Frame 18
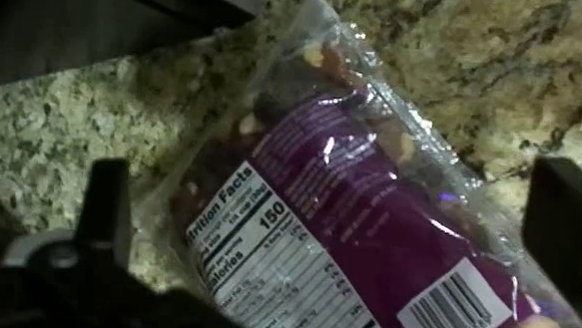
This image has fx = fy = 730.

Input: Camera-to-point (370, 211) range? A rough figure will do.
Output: 0.30 m
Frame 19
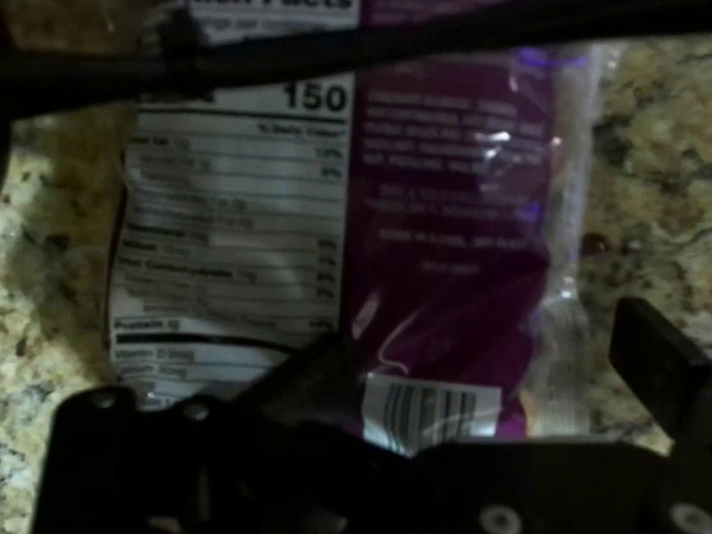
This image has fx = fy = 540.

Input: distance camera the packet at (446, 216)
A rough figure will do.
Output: 0.13 m
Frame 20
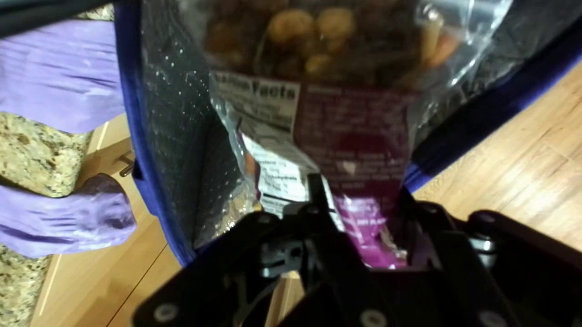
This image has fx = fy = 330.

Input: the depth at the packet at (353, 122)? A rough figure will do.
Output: 0.14 m
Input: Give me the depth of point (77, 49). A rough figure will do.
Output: 0.30 m
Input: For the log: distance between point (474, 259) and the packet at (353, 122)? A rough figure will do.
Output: 0.07 m
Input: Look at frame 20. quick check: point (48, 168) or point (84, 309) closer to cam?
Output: point (48, 168)
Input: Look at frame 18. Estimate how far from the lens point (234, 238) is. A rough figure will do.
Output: 0.33 m
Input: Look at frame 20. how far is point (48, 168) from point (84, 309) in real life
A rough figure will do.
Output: 0.64 m
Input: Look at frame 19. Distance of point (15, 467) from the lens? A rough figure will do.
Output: 0.17 m
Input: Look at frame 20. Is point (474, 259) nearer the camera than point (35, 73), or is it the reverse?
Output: point (474, 259)
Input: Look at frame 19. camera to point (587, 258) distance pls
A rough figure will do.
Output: 0.16 m
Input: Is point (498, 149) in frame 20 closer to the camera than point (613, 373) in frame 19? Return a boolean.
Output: false
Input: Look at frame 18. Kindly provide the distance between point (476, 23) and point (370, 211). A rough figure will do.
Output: 0.10 m
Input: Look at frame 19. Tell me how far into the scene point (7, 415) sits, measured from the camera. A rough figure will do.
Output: 0.17 m
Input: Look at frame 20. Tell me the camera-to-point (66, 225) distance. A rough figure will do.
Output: 0.41 m
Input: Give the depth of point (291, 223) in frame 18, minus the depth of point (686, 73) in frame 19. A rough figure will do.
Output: 0.16 m
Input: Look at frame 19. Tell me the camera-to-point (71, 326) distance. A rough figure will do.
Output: 0.17 m
